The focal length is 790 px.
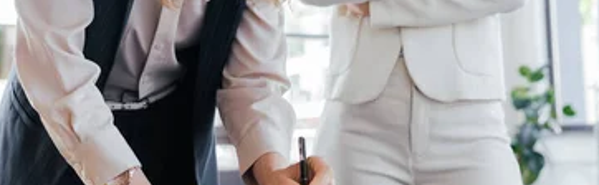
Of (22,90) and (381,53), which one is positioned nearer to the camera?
(22,90)

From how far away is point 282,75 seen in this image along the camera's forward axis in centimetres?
116

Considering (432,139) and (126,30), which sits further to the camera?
(432,139)

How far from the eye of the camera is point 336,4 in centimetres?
156

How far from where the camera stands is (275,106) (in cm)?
112

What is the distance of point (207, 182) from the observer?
121 cm

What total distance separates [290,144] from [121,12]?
314 mm

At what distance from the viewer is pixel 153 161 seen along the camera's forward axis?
1138mm

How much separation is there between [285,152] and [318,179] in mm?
139

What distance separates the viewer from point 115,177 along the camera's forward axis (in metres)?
0.93

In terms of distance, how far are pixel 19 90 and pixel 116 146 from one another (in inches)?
9.1

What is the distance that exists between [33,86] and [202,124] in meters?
0.25

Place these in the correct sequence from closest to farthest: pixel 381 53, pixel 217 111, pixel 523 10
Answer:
pixel 217 111, pixel 381 53, pixel 523 10

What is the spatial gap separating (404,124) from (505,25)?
288cm

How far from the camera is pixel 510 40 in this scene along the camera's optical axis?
4.06 m

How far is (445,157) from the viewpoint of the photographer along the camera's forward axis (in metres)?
1.35

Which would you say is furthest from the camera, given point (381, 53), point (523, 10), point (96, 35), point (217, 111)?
point (523, 10)

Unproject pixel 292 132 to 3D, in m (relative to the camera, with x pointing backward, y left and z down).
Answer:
(-1.15, 0.01, 0.06)

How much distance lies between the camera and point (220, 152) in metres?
3.35

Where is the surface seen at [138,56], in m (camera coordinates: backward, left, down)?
(-1.08, 0.22, -0.05)

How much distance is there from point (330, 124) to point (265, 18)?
0.39m

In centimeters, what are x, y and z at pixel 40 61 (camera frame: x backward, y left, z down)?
(-96, 30, -4)

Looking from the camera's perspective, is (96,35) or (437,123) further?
(437,123)
